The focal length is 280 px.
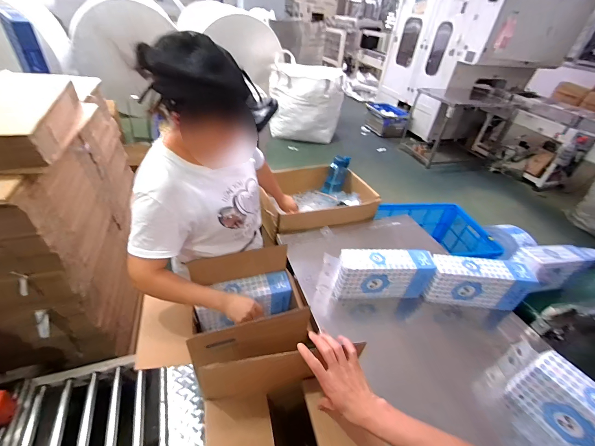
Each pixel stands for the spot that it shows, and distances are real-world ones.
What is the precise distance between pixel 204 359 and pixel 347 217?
3.199 feet

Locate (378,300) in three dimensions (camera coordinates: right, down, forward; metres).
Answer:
(0.316, 0.303, 1.092)

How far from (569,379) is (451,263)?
426 mm

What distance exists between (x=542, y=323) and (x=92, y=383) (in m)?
1.70

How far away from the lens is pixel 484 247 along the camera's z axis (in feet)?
7.98

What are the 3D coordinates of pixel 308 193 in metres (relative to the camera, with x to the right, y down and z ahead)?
(0.065, -0.177, 1.673)

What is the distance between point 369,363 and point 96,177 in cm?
150.4

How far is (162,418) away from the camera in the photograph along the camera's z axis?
100.0 cm

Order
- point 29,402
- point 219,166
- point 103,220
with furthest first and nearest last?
1. point 103,220
2. point 29,402
3. point 219,166

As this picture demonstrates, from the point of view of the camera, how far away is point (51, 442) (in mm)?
929

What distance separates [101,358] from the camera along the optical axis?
4.005 ft

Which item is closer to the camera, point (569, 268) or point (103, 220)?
point (569, 268)

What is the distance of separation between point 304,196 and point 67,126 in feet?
3.69

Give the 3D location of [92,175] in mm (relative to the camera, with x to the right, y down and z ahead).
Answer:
(-973, -227, 1326)

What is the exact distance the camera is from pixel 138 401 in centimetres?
103.8

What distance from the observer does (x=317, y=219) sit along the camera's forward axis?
140.7cm

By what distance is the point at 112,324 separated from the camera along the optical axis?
49.98 inches

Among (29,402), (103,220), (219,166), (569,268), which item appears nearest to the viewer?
(219,166)

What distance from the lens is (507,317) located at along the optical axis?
1.10 m

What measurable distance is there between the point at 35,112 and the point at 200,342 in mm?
1007

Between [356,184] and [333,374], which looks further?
[356,184]

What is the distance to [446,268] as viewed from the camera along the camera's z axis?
1.01 metres

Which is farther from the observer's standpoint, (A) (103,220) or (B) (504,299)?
(A) (103,220)
